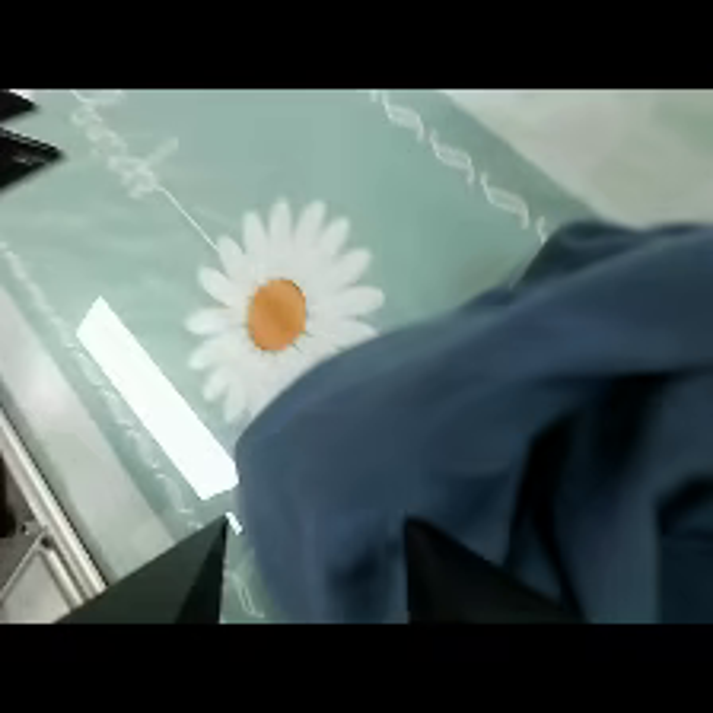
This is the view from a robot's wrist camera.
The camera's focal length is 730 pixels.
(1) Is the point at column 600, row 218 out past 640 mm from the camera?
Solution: no
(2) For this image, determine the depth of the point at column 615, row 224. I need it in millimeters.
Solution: I'd say 283 mm.
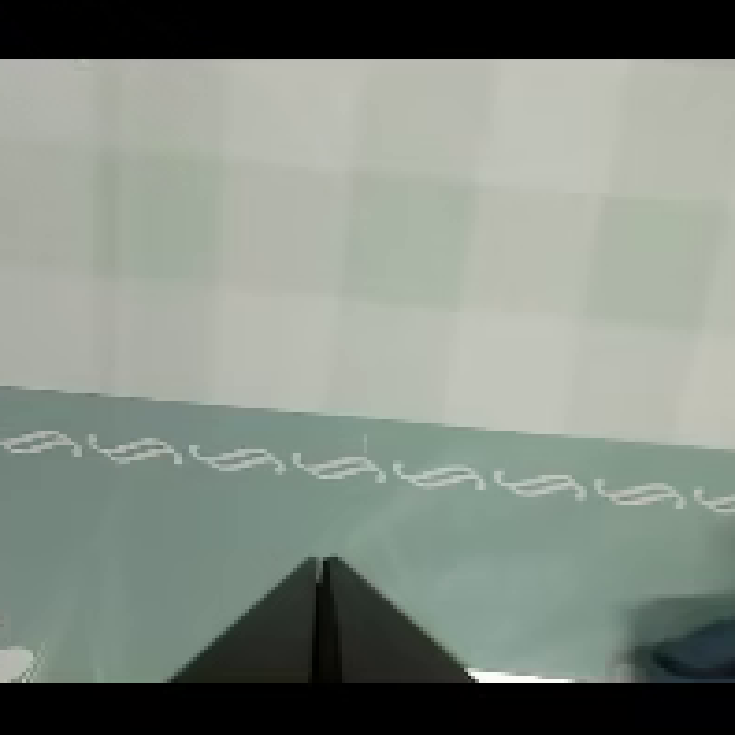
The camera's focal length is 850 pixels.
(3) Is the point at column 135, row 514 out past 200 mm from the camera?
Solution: yes
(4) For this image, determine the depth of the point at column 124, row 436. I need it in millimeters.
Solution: I'd say 302 mm.
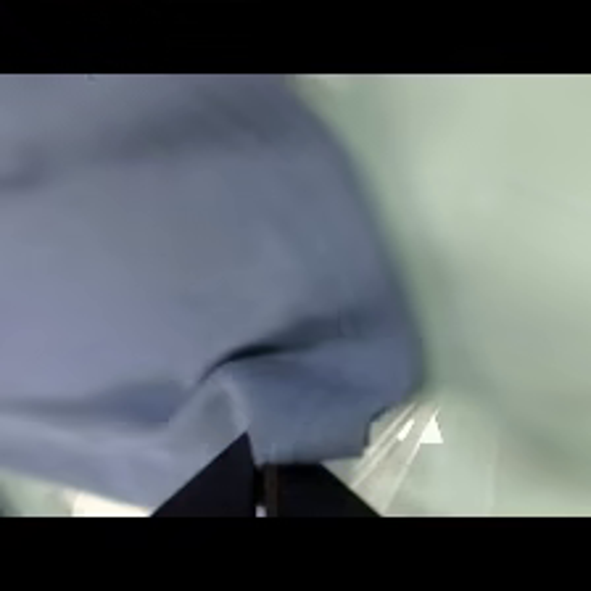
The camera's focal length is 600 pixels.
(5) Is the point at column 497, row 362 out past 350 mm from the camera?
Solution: no
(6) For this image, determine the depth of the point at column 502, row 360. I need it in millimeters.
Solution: I'd say 140 mm.
